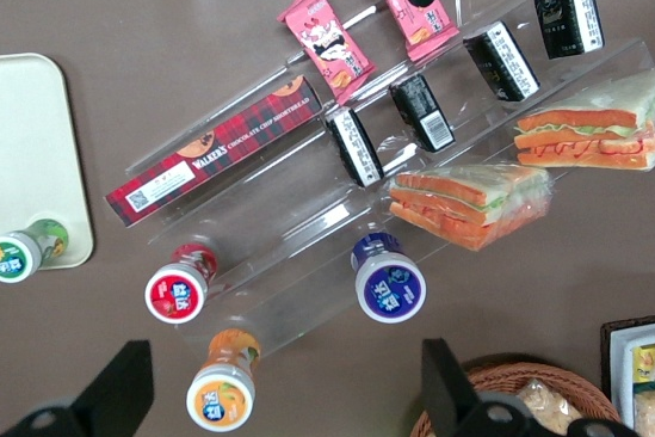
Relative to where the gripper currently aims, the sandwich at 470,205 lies twelve centimetres to the right and two centimetres up.
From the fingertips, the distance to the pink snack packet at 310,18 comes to forty centimetres.
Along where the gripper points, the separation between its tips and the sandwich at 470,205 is eighteen centimetres.
